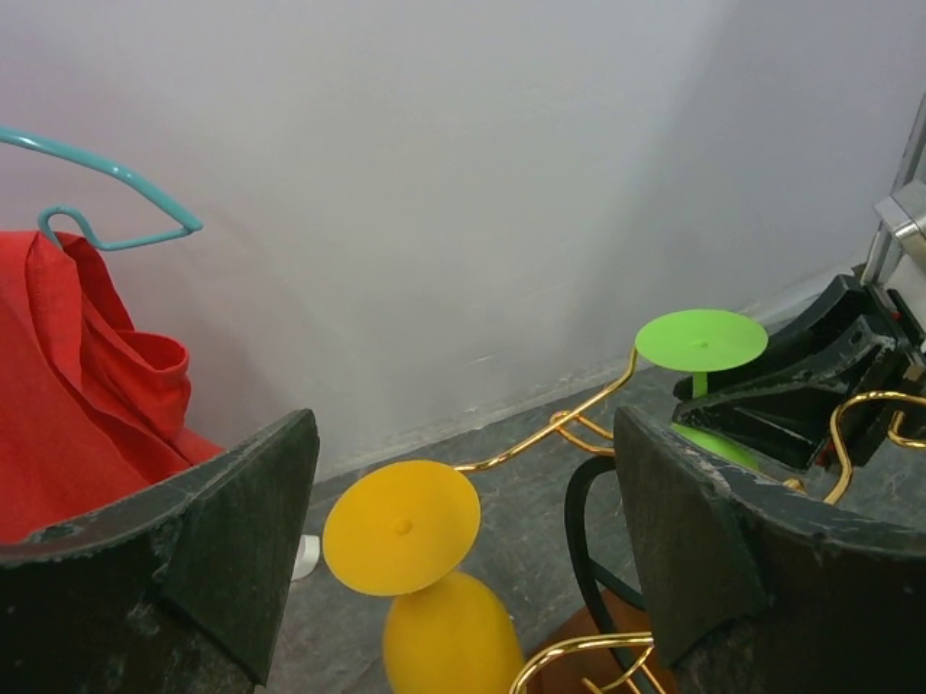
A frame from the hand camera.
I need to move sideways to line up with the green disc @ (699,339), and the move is 144 millimetres to the right.
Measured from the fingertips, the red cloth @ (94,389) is 294 millimetres away.
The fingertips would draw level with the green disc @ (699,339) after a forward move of 143 millimetres.
